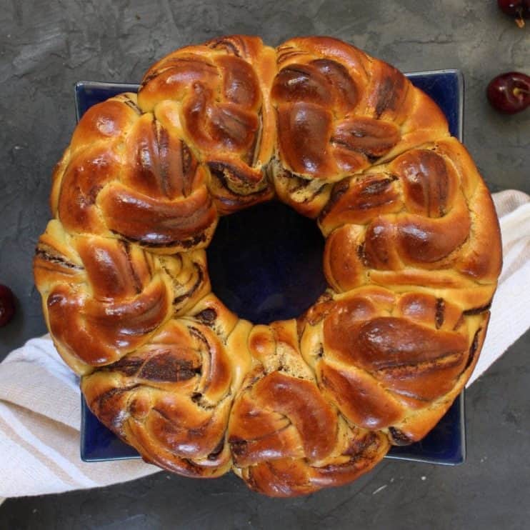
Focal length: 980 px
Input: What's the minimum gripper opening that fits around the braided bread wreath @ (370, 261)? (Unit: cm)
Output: 25.3
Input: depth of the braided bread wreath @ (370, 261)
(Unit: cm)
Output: 54.6
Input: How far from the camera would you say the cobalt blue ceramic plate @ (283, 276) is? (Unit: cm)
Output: 63.2
